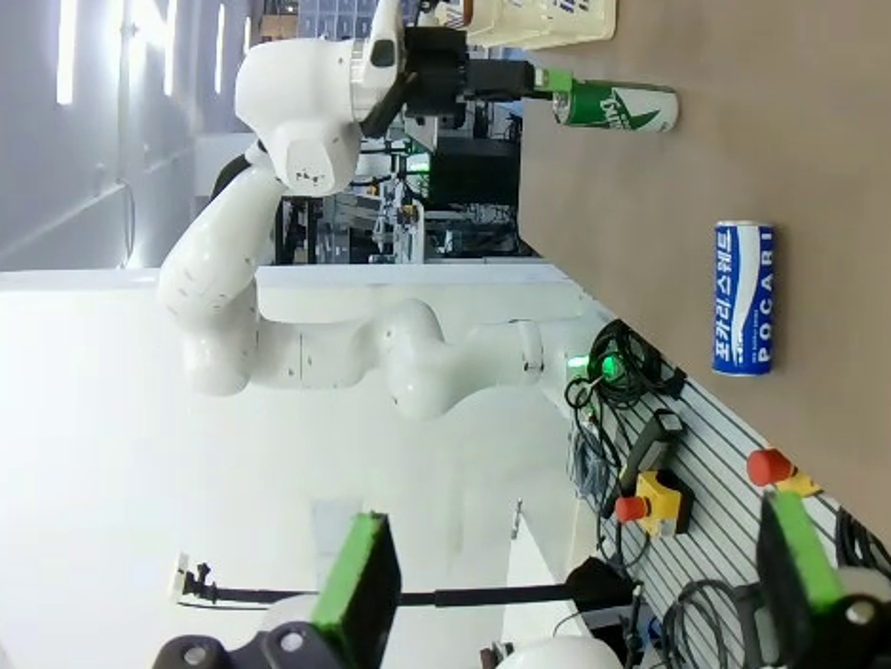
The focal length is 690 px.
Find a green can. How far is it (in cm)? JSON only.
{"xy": [648, 109], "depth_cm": 72.5}
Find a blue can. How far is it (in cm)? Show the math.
Location: (745, 246)
Edges: (743, 375), (745, 223)
Span in pixels = √((745 - 743)² + (375 - 223)²) = 152 px
True span ≈ 13.0 cm
Depth = focal length · true span / span in pixels = 690 · 13.0 / 152 = 59.0 cm
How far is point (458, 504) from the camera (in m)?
2.142
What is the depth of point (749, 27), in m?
0.591
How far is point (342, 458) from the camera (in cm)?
201.4
